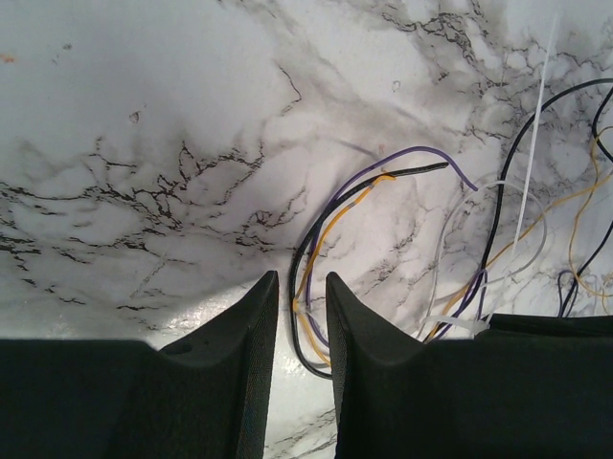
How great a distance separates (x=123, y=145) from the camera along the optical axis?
0.366 ft

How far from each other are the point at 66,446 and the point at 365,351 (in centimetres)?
5.1

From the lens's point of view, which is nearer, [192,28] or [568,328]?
[192,28]

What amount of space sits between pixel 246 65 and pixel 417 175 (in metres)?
0.104

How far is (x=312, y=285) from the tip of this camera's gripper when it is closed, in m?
0.025

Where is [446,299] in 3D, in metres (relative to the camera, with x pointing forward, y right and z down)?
(0.241, 0.091, 0.045)

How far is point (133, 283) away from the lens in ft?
0.411

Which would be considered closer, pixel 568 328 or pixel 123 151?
pixel 123 151

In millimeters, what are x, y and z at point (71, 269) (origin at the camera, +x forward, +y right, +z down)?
(113, -72, 12)

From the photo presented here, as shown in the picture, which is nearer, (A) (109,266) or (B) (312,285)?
(A) (109,266)

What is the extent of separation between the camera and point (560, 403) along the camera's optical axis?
0.030 metres

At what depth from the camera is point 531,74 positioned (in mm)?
222

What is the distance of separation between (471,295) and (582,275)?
0.218 metres

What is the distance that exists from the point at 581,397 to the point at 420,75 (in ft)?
0.551

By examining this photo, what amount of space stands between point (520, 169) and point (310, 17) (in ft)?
0.608

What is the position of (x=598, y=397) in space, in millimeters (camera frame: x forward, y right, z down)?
(31, 24, 14)

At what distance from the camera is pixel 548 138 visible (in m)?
0.257

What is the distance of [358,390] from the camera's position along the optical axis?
6.1cm

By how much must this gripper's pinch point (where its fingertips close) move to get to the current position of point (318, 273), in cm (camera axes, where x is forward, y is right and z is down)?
(2.1, 1.2, 0.2)

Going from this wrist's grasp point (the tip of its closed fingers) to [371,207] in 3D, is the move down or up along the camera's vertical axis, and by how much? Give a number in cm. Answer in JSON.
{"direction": "up", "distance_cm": 2.9}

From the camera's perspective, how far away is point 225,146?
0.425 ft

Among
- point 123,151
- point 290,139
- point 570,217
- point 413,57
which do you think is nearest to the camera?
point 123,151

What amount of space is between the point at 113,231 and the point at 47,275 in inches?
0.87

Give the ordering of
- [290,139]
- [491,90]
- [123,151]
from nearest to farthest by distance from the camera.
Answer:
[123,151]
[290,139]
[491,90]

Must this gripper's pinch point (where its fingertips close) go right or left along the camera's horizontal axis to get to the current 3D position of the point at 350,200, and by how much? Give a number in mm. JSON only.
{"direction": "right", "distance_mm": 26}

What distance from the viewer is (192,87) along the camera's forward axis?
0.386 feet

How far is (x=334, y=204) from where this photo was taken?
0.164 m
